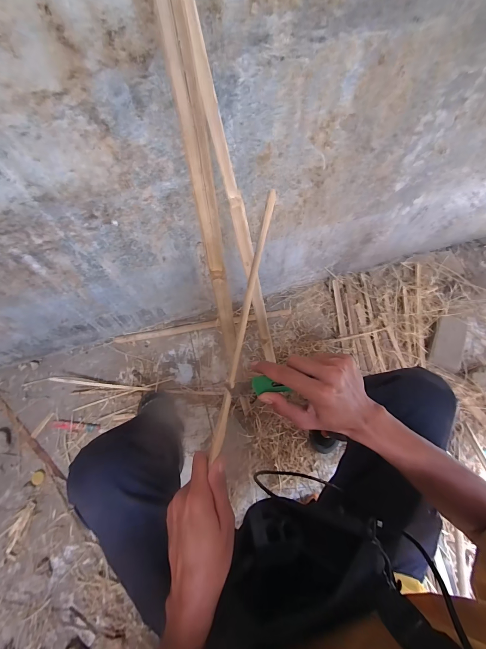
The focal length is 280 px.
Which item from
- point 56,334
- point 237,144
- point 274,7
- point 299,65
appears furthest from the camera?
point 56,334

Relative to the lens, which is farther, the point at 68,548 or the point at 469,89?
the point at 68,548

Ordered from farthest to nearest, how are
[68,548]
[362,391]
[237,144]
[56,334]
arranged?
1. [56,334]
2. [68,548]
3. [237,144]
4. [362,391]

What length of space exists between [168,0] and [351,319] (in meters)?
0.960

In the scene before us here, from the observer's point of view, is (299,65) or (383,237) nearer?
(299,65)

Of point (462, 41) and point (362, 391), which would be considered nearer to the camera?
point (362, 391)

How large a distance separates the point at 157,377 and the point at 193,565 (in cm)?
77.9

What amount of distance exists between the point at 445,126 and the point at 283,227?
0.444 metres

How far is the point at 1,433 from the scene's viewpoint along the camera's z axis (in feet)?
3.093

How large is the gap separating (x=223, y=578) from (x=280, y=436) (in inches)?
24.87

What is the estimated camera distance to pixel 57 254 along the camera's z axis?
693 millimetres

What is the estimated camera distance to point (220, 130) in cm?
45.9

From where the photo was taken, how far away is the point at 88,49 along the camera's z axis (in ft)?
1.315

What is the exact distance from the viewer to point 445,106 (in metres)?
0.633

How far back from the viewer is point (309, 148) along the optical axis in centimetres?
63.3

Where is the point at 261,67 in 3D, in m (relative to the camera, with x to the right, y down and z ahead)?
(0.031, -0.435, 0.472)

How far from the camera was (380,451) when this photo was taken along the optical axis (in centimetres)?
34.4

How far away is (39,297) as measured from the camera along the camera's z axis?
79.6 centimetres

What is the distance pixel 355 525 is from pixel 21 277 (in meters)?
0.892

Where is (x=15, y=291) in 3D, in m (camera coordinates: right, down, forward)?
(-0.609, -0.089, 0.745)

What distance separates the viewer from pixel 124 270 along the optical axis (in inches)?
31.24

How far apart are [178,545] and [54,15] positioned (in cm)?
66.8

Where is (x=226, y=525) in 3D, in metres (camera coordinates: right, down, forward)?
(-0.018, 0.215, 0.298)
